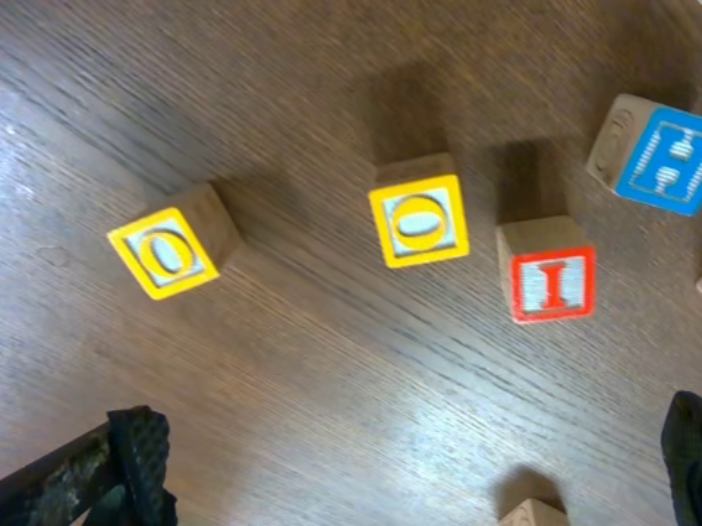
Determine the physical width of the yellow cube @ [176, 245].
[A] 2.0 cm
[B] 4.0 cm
B

